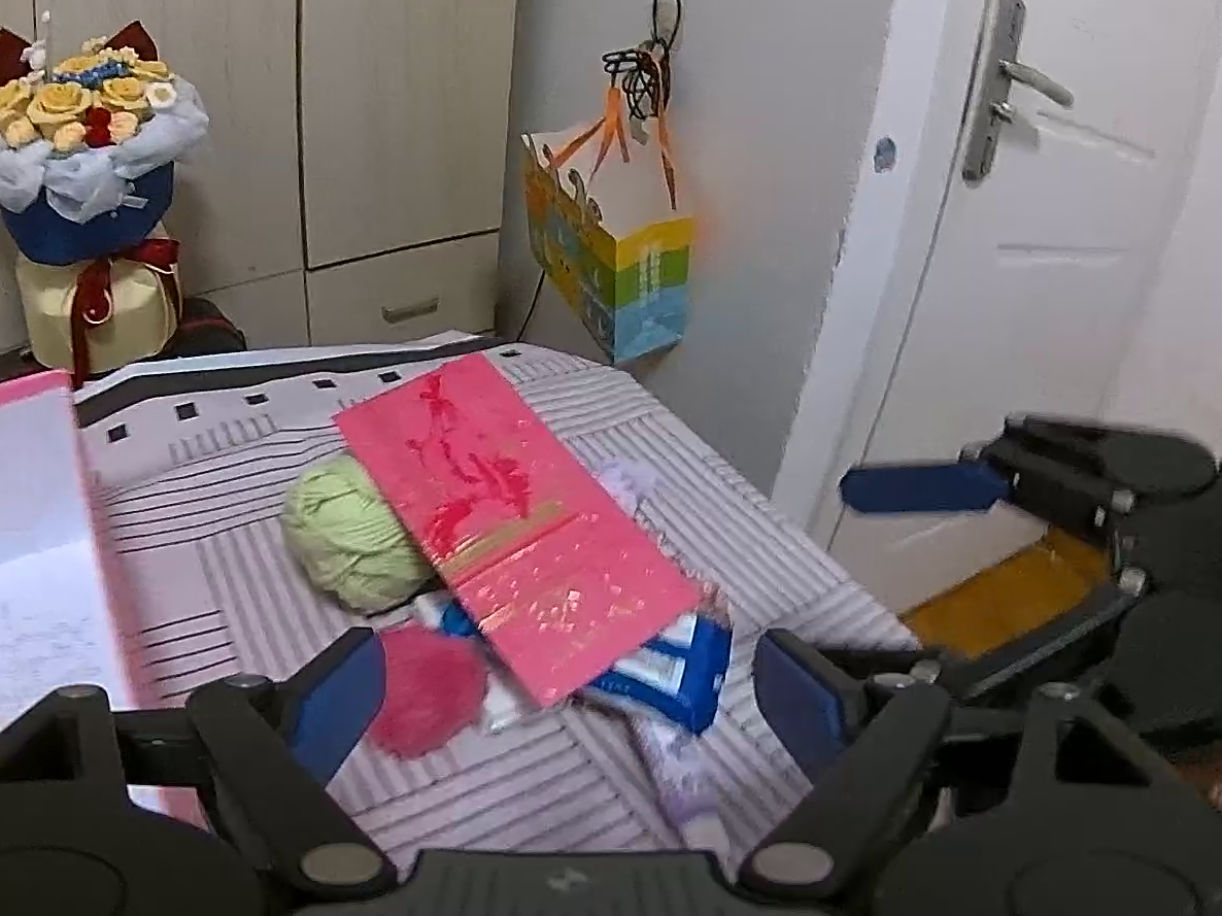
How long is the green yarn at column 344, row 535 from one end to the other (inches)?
3.0 in
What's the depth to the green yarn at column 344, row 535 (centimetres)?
34.1 cm
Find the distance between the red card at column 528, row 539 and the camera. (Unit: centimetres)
33.8 cm
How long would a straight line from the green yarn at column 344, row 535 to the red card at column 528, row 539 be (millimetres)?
84 mm
